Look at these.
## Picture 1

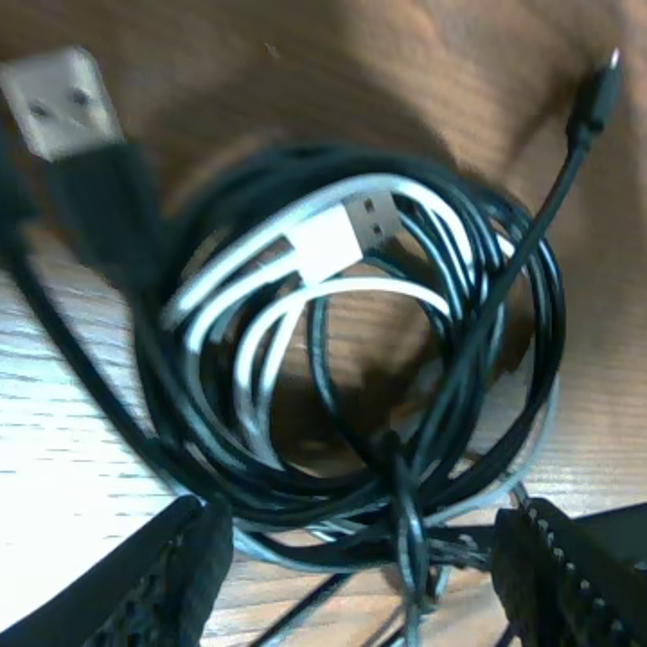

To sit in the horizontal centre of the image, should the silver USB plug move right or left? Right.
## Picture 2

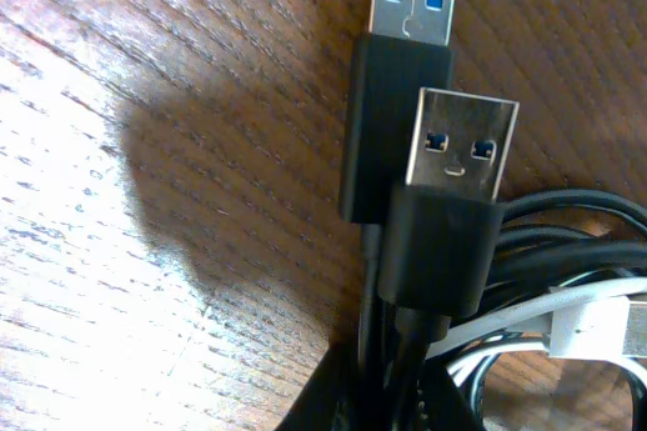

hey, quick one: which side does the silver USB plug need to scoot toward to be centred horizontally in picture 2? Left.
